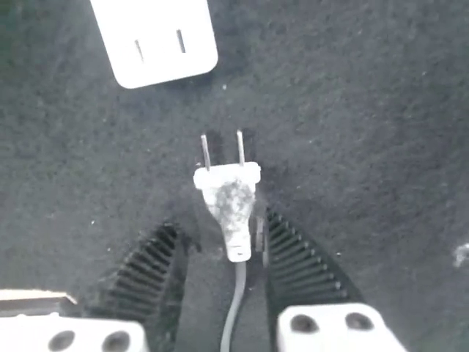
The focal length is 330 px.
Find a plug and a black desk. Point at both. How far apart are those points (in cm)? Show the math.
Plug: at (228, 199), depth ≈ 12.3 cm
Black desk: at (366, 110), depth ≈ 12.0 cm
Difference across the image ≈ 5.9 cm
Depth difference = 12.3 - 12.0 = 0.3 cm
Distance = √(difference across the image² + depth difference²) = √(5.9² + 0.3²) = 5.9 cm
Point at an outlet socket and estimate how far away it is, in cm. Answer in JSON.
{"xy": [157, 40], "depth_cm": 9.3}
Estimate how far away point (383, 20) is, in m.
0.11
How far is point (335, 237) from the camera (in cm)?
14.2
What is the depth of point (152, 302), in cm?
8.7
